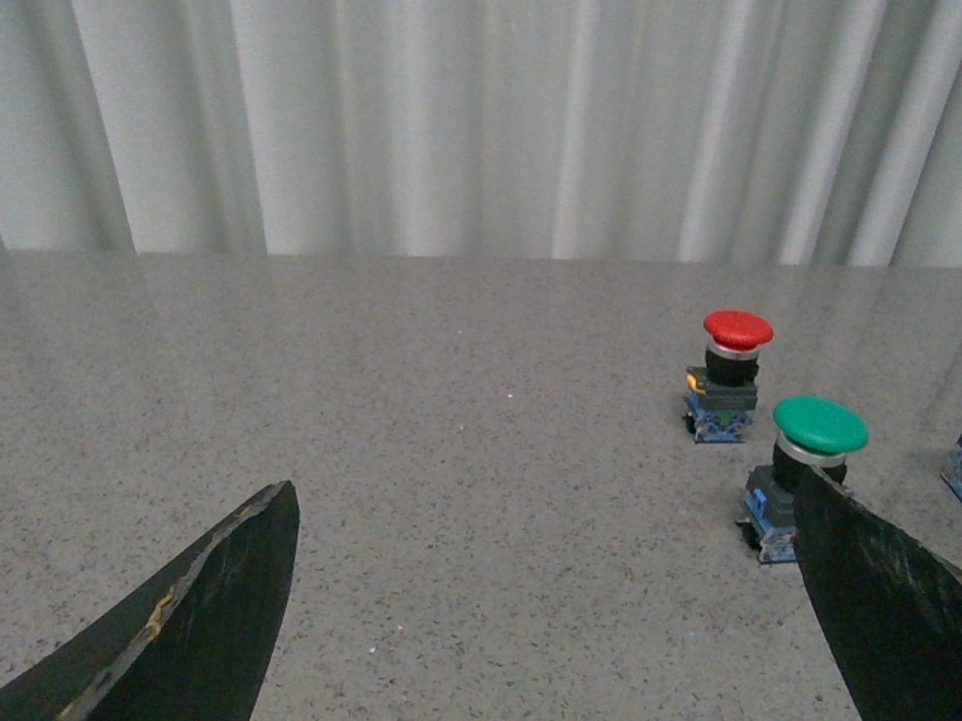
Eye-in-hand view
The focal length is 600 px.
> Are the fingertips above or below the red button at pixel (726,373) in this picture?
below
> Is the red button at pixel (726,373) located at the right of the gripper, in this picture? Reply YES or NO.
YES
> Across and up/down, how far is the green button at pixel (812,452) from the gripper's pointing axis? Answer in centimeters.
13.6 centimeters to the right / 9.2 centimeters down
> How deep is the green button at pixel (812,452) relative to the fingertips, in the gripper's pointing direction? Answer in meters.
0.129 meters
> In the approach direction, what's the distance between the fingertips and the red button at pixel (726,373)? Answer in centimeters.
22.6 centimeters
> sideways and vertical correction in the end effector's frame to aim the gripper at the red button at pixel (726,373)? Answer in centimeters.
13.6 centimeters to the right / 10.9 centimeters down
